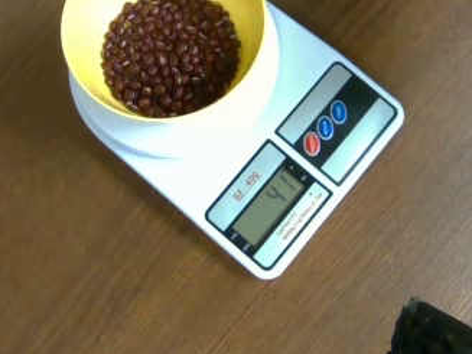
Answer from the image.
Tell me how much farther the gripper must advance to line up with the scale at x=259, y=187. I need it in centimetres. No need to be exact. Leave out the unit. -> 20
Would a move to the left bring the gripper in line with the scale? -> No.
